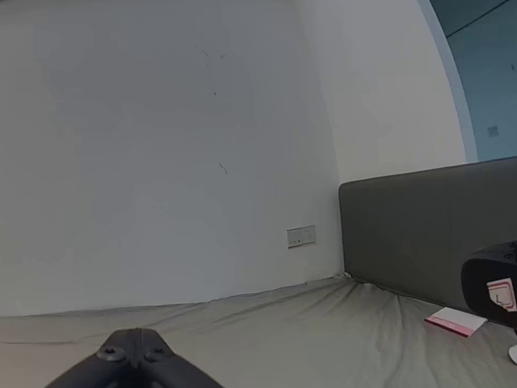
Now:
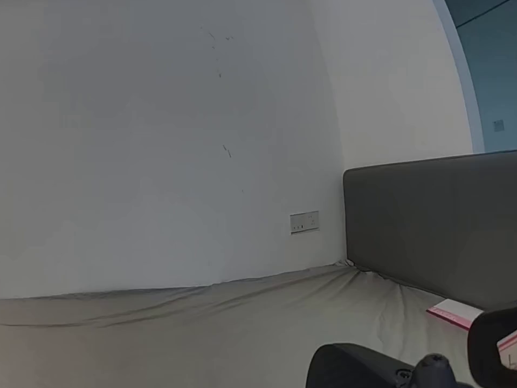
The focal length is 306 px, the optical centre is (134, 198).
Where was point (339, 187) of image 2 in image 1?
[335, 201]
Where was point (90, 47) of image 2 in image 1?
[87, 67]
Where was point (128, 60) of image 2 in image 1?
[125, 79]
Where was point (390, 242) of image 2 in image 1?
[386, 254]
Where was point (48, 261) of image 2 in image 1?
[46, 279]
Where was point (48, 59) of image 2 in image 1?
[46, 78]
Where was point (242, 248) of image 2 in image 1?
[239, 264]
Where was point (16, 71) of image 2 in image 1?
[14, 90]
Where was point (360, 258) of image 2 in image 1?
[358, 270]
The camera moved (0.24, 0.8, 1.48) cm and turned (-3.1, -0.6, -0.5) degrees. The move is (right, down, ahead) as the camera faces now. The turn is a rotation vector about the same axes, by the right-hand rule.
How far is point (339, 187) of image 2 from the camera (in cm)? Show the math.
Match in image 1: (335, 201)
Lens distortion: too large to triangulate
Depth by eye ≈ 143.5 cm
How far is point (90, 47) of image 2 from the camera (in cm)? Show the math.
Match in image 1: (87, 67)
Lens distortion: too large to triangulate
Depth by eye ≈ 146.9 cm
